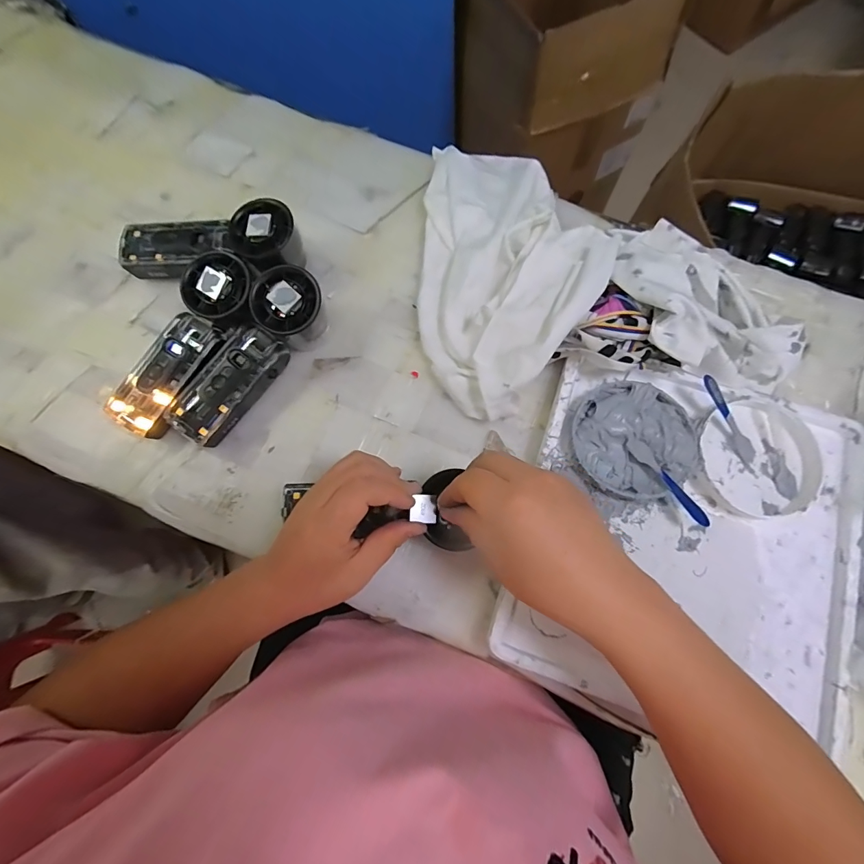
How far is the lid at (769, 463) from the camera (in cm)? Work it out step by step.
Opposite edges: (697, 473), (823, 473)
Real size ≈ 10.6 cm
Apparent size = 823 - 697 = 126 px
Focal length ≈ 410 px
Depth = focal length · real size / apparent size = 410 · 10.6 / 126 = 34.5 cm
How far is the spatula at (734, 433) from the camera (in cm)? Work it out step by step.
Opposite edges: (703, 378), (750, 463)
Real size ≈ 8.3 cm
Apparent size = √((750 - 703)² + (463 - 378)²) = 97 px
Depth = focal length · real size / apparent size = 410 · 8.3 / 97 = 35.1 cm
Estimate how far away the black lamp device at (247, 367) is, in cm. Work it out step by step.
Opposite edges: (312, 275), (174, 427)
Real size ≈ 17.6 cm
Apparent size = √((312 - 174)² + (427 - 275)²) = 205 px
Depth = focal length · real size / apparent size = 410 · 17.6 / 205 = 35.2 cm
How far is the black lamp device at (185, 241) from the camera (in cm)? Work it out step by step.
Opposite edges: (118, 255), (299, 234)
Real size ≈ 16.9 cm
Apparent size = √((299 - 118)² + (255 - 234)²) = 182 px
Depth = focal length · real size / apparent size = 410 · 16.9 / 182 = 38.1 cm
